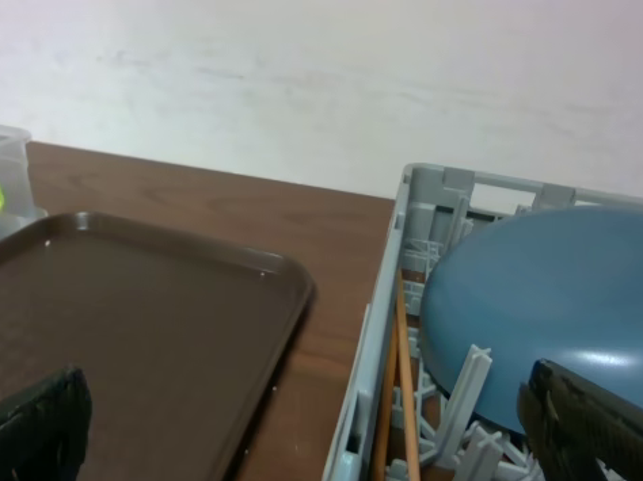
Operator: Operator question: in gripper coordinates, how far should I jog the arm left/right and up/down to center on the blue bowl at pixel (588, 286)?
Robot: 16.3 cm right and 5.5 cm down
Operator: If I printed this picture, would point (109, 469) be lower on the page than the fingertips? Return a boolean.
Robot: true
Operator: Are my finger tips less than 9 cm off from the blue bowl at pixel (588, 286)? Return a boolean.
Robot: false
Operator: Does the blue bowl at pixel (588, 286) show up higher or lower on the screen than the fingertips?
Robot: higher
